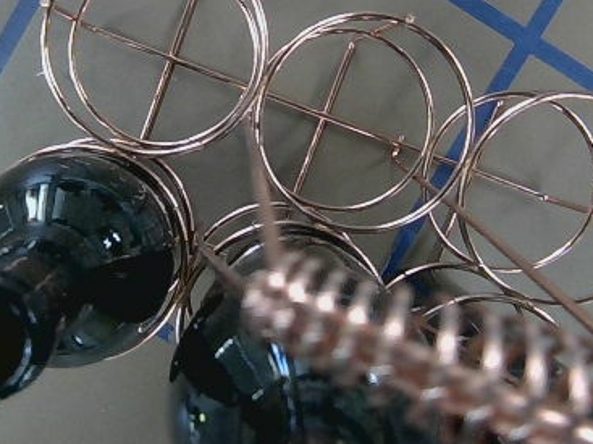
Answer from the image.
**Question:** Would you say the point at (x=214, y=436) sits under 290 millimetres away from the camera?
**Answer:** yes

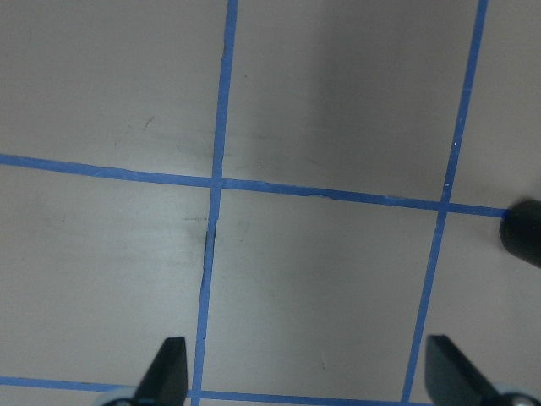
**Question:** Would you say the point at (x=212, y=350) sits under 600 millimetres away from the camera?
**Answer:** yes

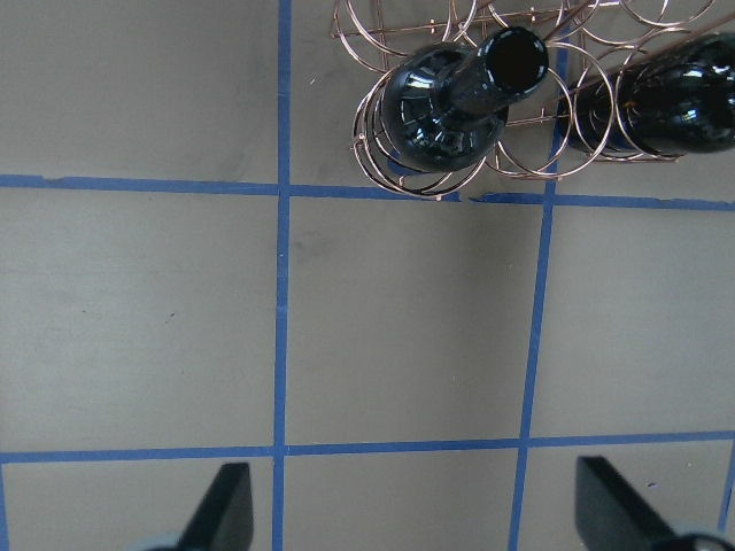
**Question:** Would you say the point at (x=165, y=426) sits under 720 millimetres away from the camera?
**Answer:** yes

